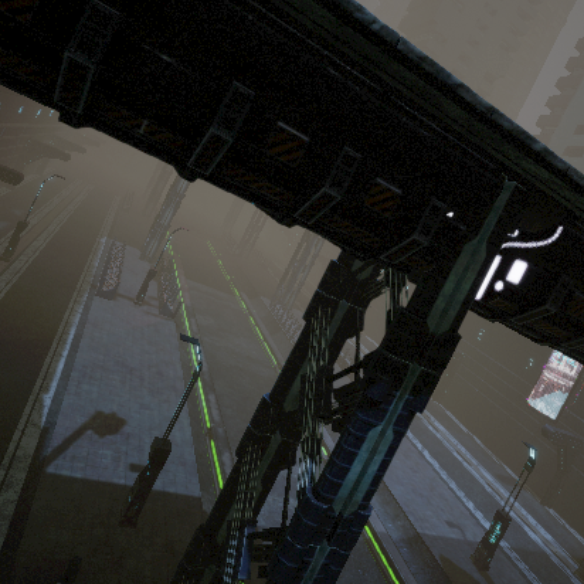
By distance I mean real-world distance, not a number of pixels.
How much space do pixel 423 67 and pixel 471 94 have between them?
597 millimetres

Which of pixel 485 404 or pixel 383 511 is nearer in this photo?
pixel 383 511

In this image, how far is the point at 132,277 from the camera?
34555 mm

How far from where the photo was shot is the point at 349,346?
148 ft

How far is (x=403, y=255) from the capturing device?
5.76 m

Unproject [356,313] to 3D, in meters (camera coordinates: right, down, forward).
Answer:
(1.31, 0.38, 9.07)

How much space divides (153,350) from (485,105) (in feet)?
76.8

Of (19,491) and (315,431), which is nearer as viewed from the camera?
(315,431)

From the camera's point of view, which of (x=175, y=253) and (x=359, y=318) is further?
(x=175, y=253)

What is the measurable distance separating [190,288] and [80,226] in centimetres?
1092

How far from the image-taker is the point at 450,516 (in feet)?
76.5

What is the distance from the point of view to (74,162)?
7369 centimetres

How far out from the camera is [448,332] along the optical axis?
21.9 feet

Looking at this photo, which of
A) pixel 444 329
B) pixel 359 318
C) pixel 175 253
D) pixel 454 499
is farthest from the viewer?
pixel 175 253

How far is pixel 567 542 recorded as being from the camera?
87.9ft

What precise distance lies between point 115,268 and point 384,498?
22371 mm

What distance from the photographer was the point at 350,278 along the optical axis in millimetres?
8320

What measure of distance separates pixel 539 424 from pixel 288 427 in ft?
97.1

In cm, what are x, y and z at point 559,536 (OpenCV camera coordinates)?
(1532, 1367, 2696)

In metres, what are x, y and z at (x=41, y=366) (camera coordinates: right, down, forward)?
(-9.86, 2.76, 19.44)

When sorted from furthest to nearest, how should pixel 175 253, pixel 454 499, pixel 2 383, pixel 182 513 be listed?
pixel 175 253
pixel 454 499
pixel 2 383
pixel 182 513

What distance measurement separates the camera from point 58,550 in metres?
12.8

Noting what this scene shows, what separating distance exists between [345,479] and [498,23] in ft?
274
